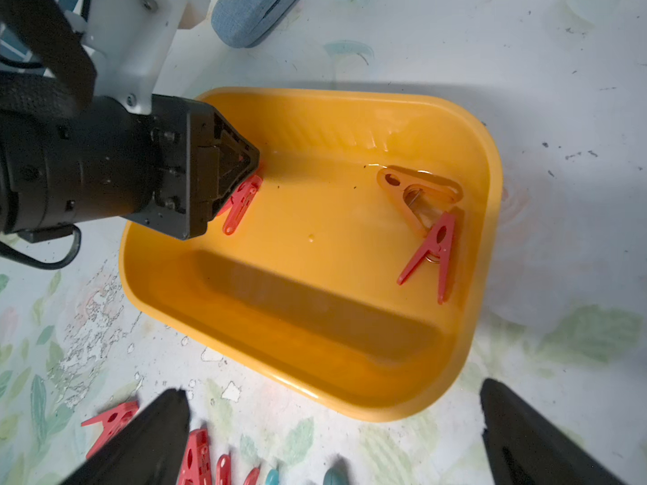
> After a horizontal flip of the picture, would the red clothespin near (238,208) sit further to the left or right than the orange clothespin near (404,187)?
right
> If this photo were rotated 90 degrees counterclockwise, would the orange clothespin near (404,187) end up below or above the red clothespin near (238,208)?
above
